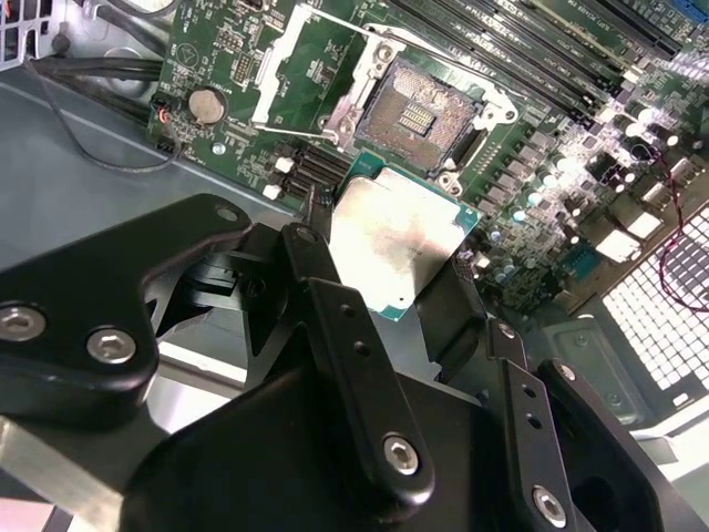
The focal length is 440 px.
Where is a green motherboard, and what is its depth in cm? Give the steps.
Pixel: (281, 91)
Endpoints: (185, 155), (700, 155)
Size in pixels = 700 - 185 = 515 px
Real size: about 31.5 cm
Depth = focal length * real size / size in pixels = 440 * 31.5 / 515 = 26.9 cm
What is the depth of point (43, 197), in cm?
20.3
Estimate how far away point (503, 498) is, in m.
0.071
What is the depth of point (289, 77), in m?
0.249
